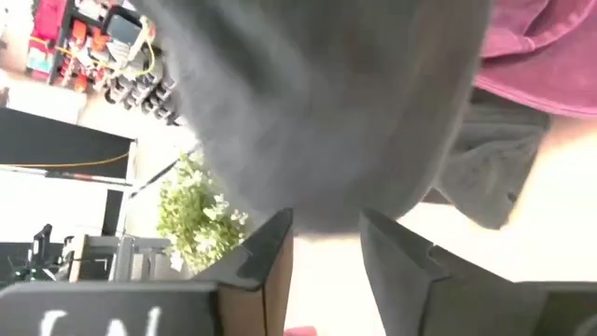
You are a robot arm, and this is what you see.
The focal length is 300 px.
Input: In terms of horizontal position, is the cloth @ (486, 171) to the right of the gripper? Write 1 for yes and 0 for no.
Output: 1
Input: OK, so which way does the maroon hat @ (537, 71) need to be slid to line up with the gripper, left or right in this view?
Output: left
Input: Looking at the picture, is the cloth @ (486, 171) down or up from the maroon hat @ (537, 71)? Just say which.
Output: down
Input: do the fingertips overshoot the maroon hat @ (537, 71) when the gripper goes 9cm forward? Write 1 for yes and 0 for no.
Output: 0
